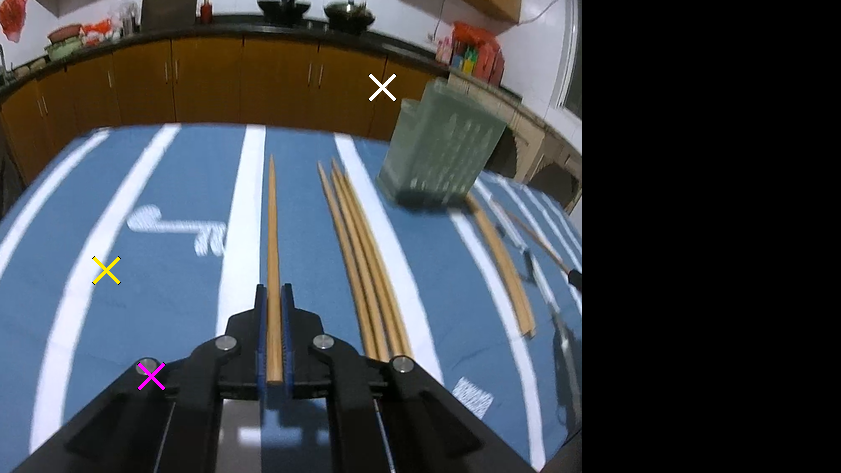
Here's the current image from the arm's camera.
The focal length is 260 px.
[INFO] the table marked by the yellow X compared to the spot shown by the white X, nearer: The table marked by the yellow X
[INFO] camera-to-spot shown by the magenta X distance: 5.9 cm
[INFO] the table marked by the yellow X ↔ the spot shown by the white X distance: 153.0 cm
